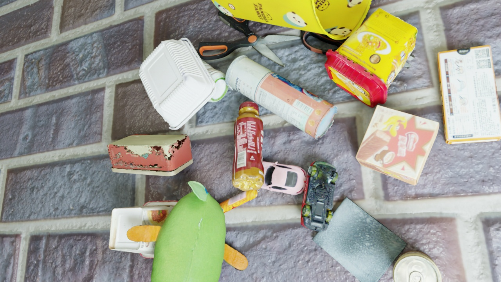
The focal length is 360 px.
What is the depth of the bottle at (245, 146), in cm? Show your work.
Opposite edges: (251, 101), (247, 191)
Real size parallel to the image plane ~ 16.9 cm
Size in pixels = sqrt((251 - 247)**2 + (191 - 101)**2) = 90 px
Depth = focal length * real size / size in pixels = 360 * 16.9 / 90 = 67.6 cm
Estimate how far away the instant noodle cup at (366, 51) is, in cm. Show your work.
Opposite edges: (390, 13), (347, 92)
Real size parallel to the image plane ~ 15.0 cm
Size in pixels = sqrt((390 - 347)**2 + (92 - 13)**2) = 90 px
Depth = focal length * real size / size in pixels = 360 * 15.0 / 90 = 60.0 cm
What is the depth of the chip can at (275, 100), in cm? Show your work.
Opposite edges: (229, 64), (331, 125)
Real size parallel to the image plane ~ 22.3 cm
Size in pixels = sqrt((331 - 229)**2 + (125 - 64)**2) = 119 px
Depth = focal length * real size / size in pixels = 360 * 22.3 / 119 = 67.5 cm
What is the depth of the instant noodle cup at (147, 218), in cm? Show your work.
Opposite edges: (112, 210), (171, 210)
Real size parallel to the image plane ~ 11.6 cm
Size in pixels = 171 - 112 = 59 px
Depth = focal length * real size / size in pixels = 360 * 11.6 / 59 = 70.8 cm
